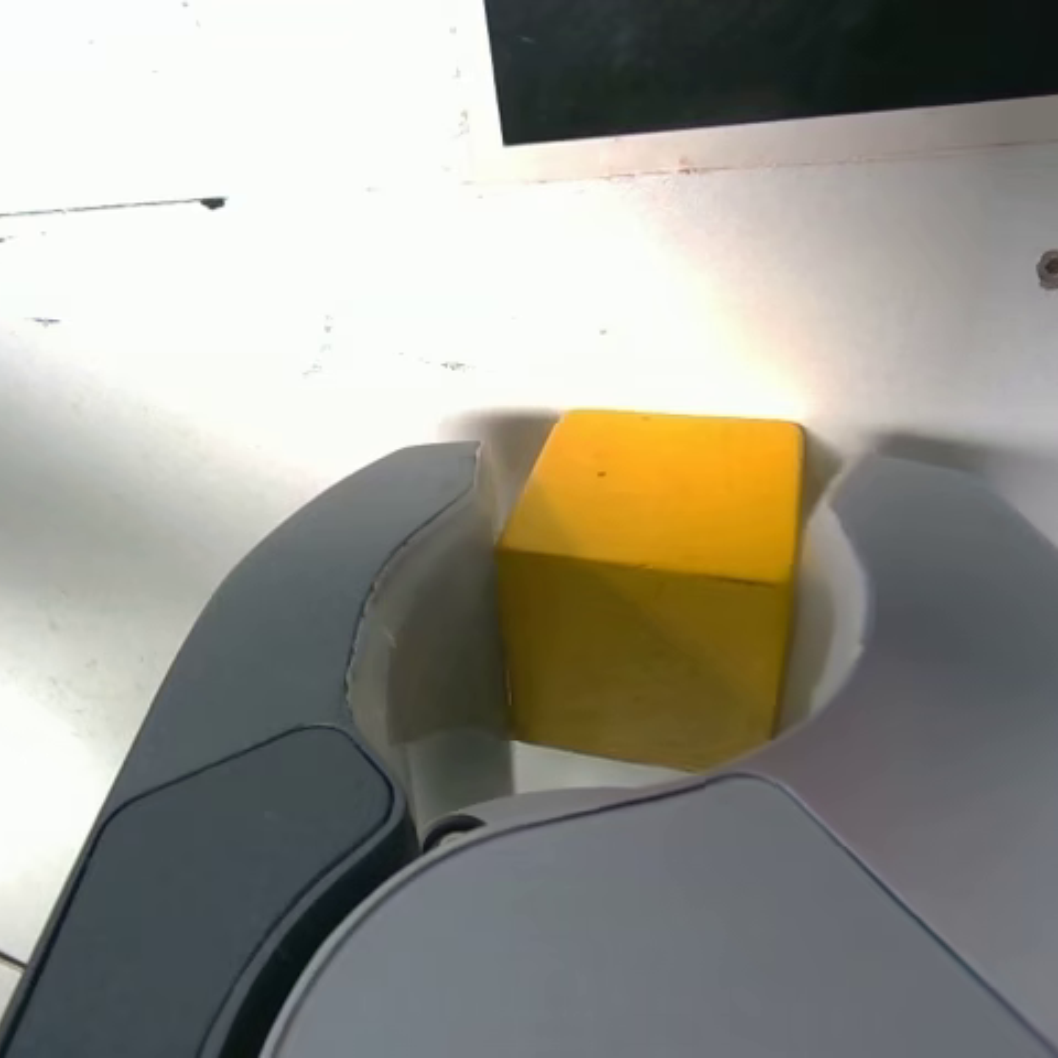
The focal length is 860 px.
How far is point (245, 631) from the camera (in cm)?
9.0
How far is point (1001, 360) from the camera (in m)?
0.120
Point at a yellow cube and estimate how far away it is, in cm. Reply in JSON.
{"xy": [649, 549], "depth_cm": 11.2}
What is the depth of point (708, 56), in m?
0.109
